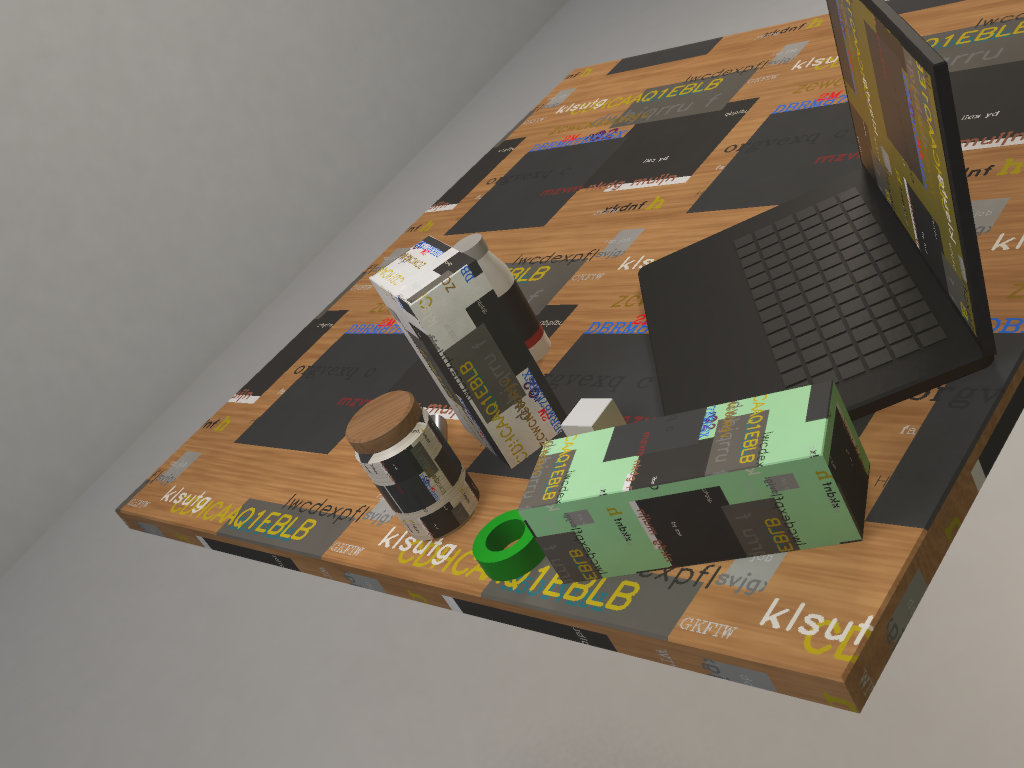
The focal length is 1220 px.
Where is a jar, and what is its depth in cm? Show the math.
Location: (412, 466)
Edge pixels: (370, 402), (455, 530)
Span in the image = sqrt((455 - 370)**2 + (530 - 402)**2) = 154 px
Actual span ~ 11.7 cm
Depth = focal length * actual span / span in the image = 1220 * 11.7 / 154 = 92.7 cm
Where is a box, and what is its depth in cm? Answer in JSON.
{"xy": [471, 348], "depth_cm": 92.4}
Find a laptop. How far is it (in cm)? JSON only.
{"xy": [840, 255], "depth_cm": 96.5}
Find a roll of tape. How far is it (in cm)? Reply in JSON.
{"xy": [510, 557], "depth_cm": 84.5}
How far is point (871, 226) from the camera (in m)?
0.976
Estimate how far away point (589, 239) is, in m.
1.246
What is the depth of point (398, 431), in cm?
88.9
